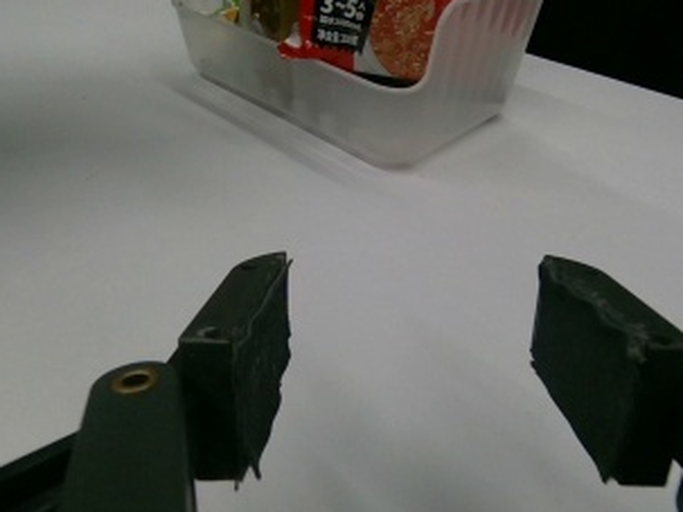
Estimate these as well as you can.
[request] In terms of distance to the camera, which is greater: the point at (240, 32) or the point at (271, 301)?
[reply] point at (240, 32)
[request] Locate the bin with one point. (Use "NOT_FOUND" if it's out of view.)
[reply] (418, 111)
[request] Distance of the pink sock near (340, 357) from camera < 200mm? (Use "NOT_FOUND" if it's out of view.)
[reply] NOT_FOUND
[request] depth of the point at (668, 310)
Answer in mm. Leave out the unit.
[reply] 204
